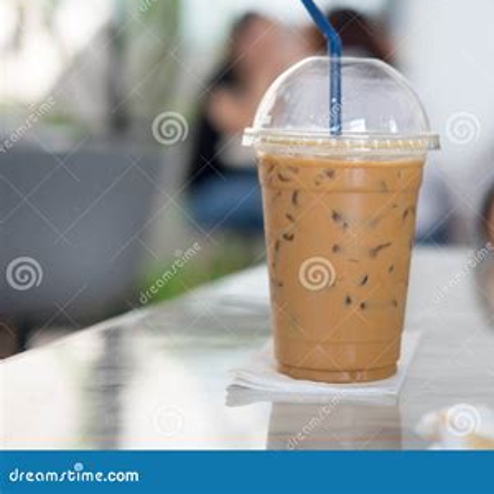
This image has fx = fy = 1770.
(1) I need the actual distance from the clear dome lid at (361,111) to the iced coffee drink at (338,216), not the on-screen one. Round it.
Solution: 6 cm
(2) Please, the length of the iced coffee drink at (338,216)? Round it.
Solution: 16 cm
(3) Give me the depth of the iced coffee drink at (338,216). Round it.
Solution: 89 cm
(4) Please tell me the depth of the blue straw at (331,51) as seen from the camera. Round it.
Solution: 90 cm
